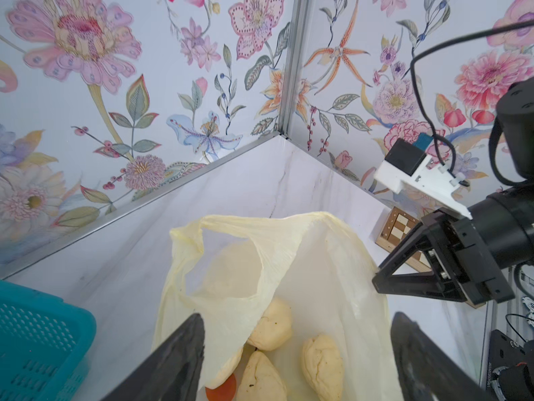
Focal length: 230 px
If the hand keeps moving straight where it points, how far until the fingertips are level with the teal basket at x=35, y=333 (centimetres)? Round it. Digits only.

13

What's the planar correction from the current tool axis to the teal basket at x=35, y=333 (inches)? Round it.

left: 14; down: 8

